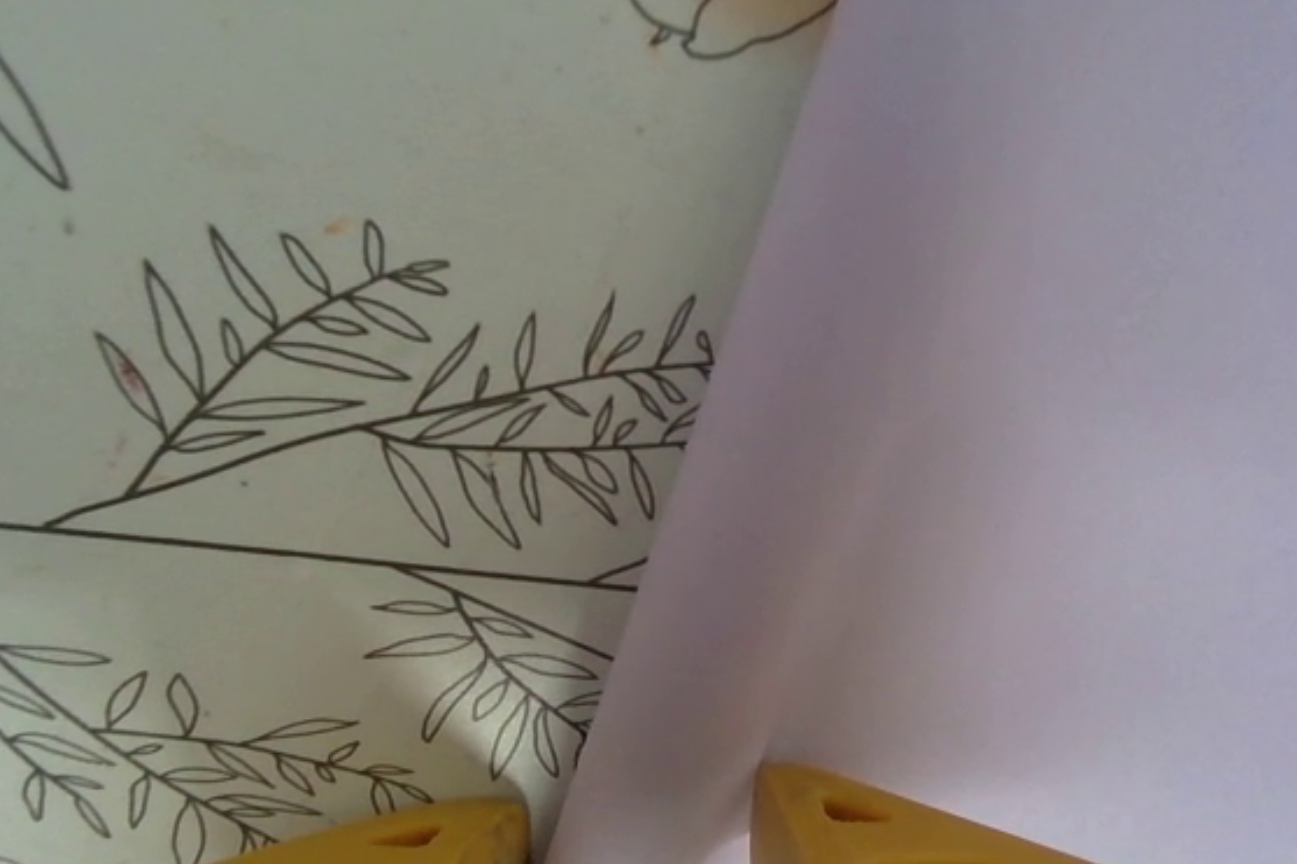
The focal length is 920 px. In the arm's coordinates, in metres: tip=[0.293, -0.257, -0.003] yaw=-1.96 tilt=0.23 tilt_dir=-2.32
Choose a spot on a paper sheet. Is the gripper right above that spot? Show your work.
Paper sheet: pixel (1004, 555)
Where the gripper would land: (623, 814)
Gap right in the picture ≈ 0.036 m
Gap up in the picture ≈ 0.028 m
Picture right, in the arm's axes = (cos(yaw), sin(yaw)) = (cos(-1.96), sin(-1.96)) = (-0.379, -0.925)
Picture up, in the arm's axes = (-sin(yaw), cos(yaw)) = (0.925, -0.379)
Move = gap right × picture right + gap up × picture up = 0.036 × (-0.379, -0.925) + 0.028 × (0.925, -0.379) = (0.012, -0.044) m
Target = tip + move = (0.293, -0.257) + (0.012, -0.044) = (0.305, -0.301) m
Distance to move = √(0.012² + (-0.044)²) = 0.046 m
Lined up (within 0.02 m)? 0.046 ≥ 0.02, so no
